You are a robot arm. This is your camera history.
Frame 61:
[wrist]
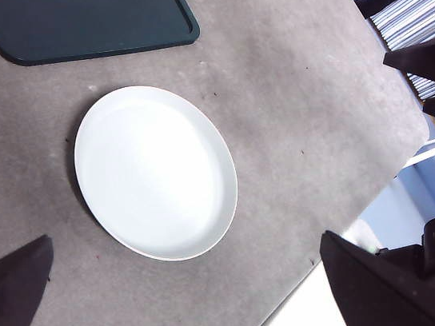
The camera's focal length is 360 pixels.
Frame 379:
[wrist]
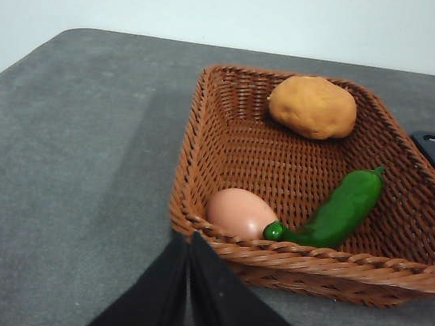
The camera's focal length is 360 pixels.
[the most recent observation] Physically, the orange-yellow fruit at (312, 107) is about 92 millimeters in length.
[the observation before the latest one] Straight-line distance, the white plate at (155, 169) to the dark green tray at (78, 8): 200 millimeters.
